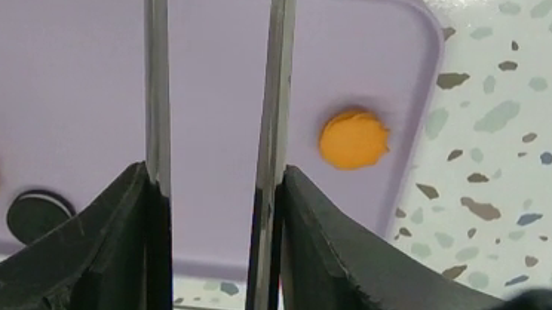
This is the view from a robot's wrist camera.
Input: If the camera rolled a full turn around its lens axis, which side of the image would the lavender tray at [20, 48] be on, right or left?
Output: Left
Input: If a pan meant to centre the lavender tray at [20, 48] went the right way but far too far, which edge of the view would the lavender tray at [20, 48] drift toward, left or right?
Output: Right
